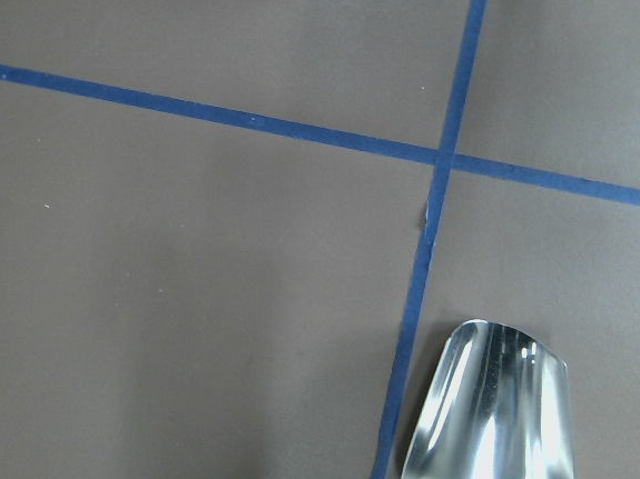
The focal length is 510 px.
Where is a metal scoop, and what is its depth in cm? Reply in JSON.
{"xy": [490, 416], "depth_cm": 30.1}
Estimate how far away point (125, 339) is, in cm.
32.8
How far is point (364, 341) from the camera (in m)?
0.323
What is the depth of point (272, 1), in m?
0.329
